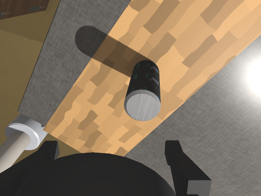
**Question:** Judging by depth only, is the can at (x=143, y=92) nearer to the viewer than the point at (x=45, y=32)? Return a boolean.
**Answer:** true

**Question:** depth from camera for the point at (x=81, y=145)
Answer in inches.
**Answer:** 20.1

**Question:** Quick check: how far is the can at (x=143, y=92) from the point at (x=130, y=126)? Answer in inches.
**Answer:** 8.5

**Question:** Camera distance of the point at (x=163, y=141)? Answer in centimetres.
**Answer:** 47.4

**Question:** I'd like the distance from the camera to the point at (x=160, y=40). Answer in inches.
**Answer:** 14.0

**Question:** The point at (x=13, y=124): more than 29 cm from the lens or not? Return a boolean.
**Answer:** true

